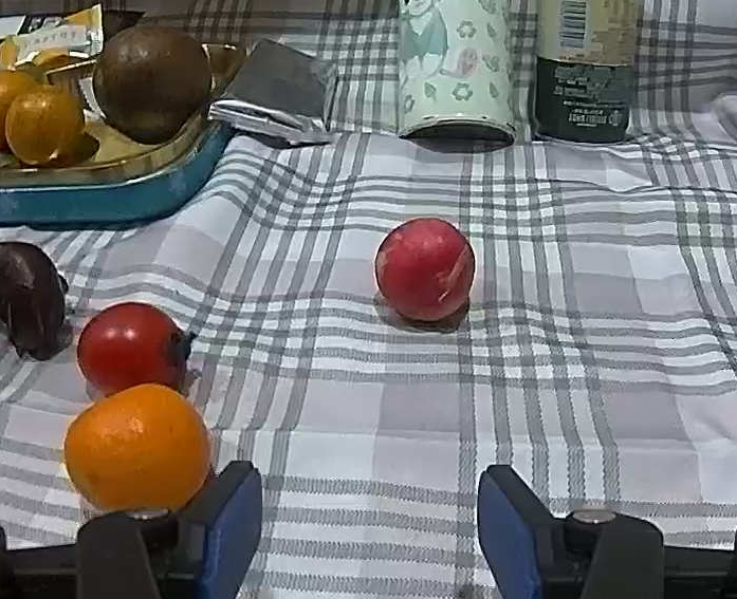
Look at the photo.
> I'd like to know which is nearer the camera: pixel (32,256) or pixel (271,446). Tell me briefly.
From the camera's viewpoint, the closer of pixel (32,256) and pixel (271,446) is pixel (271,446).
> Depth of pixel (520,245) from the viewer? Tell me briefly.
In camera coordinates, pixel (520,245) has a depth of 0.332 m.
> Find which of pixel (428,232) and pixel (104,592) lies farther from the camera. Tell me briefly.
When pixel (428,232) and pixel (104,592) are compared by camera distance, the farther is pixel (428,232).
